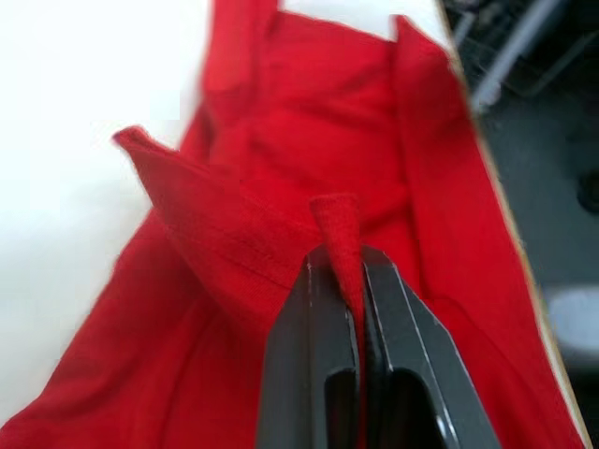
the ridge @ [339, 234] depth (centimeters): 8
the point at [427, 47] depth (centimeters): 29
the point at [351, 66] depth (centimeters): 27
the point at [254, 134] depth (centimeters): 21
